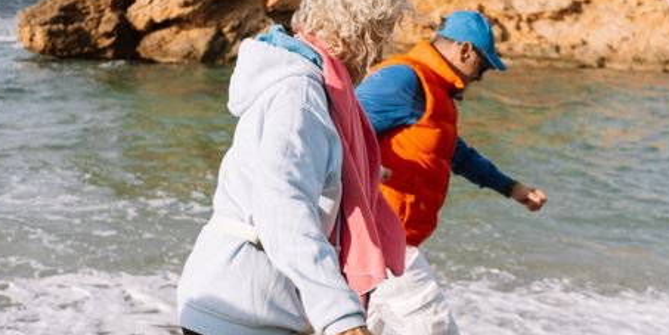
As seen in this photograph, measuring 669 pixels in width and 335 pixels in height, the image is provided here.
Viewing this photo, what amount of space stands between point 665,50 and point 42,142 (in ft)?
68.2

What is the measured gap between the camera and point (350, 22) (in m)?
2.01

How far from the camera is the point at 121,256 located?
5896 millimetres

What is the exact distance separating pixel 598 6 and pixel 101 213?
22333mm

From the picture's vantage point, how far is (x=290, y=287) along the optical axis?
6.52 feet

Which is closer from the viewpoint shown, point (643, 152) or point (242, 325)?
point (242, 325)

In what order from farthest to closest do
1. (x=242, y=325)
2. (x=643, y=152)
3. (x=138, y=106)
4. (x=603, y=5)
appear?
(x=603, y=5)
(x=138, y=106)
(x=643, y=152)
(x=242, y=325)

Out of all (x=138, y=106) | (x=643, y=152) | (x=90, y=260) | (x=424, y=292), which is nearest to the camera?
(x=424, y=292)

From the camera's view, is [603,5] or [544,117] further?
[603,5]

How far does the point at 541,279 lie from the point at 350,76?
4.11 meters

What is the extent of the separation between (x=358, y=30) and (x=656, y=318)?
398 cm

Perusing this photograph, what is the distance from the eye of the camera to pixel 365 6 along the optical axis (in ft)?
6.52

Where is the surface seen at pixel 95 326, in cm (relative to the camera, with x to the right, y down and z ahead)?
(-143, 95, 459)

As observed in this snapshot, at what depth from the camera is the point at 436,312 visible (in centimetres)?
319

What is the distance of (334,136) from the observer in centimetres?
191

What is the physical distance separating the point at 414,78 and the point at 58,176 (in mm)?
6069

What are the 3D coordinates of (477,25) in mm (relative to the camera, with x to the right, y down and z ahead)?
(654, -647, 3422)

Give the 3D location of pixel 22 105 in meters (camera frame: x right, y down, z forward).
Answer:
(-5.40, -1.08, 13.29)

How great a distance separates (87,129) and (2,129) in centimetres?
117

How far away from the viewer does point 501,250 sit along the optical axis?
643cm

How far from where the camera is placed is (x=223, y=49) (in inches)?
832

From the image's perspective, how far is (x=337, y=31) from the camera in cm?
203

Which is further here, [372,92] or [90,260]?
[90,260]
